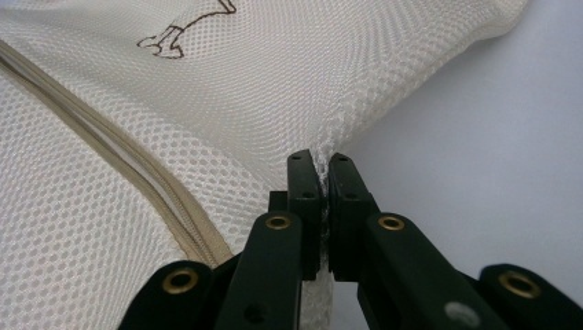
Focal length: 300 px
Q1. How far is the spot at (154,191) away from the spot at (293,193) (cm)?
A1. 7.7

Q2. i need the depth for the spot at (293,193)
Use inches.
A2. 3.2

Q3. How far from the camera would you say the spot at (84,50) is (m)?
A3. 0.216

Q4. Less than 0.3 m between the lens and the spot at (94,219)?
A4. yes

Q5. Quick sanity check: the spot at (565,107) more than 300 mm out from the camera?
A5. no

